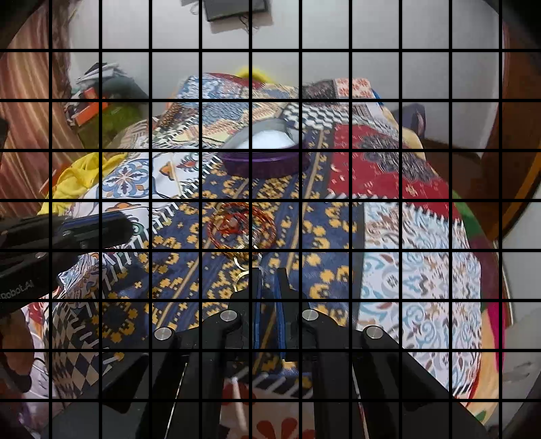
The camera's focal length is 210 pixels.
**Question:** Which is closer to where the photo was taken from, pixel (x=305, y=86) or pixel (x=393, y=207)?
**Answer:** pixel (x=393, y=207)

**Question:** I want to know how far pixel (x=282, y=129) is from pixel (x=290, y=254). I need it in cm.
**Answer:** 18.5 centimetres

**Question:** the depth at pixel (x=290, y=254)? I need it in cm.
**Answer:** 15.1 centimetres

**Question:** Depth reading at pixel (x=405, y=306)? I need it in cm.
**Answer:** 10.4 centimetres

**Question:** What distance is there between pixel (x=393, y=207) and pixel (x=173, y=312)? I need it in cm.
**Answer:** 19.7 centimetres

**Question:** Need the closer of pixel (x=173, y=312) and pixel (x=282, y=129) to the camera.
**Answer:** pixel (x=173, y=312)

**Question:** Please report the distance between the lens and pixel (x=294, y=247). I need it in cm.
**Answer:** 15.4 centimetres

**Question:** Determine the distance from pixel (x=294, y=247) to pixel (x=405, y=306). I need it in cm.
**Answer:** 9.2 centimetres

